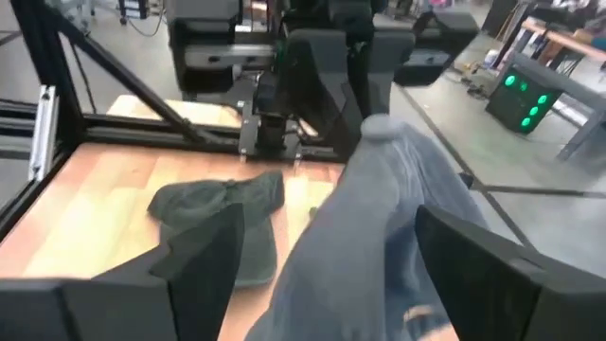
Operator: What's the offset between my fingertips and the lifted cap near <379, 218>, per axis of my own frame, in millimetres? A rough figure will do. Number only. Use signs: + is right and down and forward.
Robot: [16, -3, -3]
